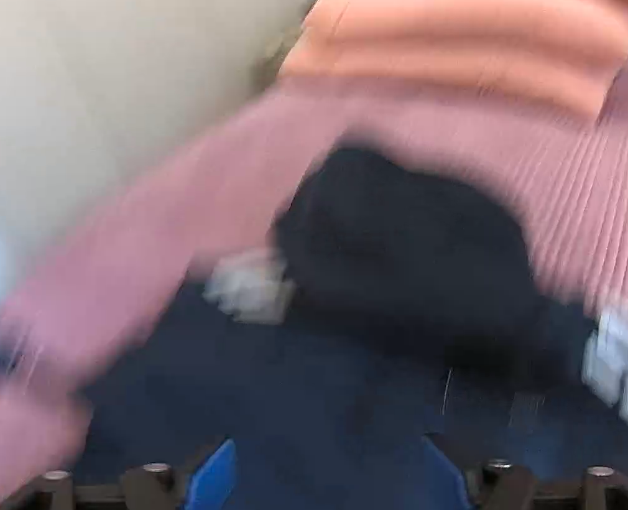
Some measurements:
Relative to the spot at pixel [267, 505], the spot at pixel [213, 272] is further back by 206 mm.
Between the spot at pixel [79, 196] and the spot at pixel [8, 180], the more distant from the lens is the spot at pixel [79, 196].
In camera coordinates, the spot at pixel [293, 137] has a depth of 722 mm.
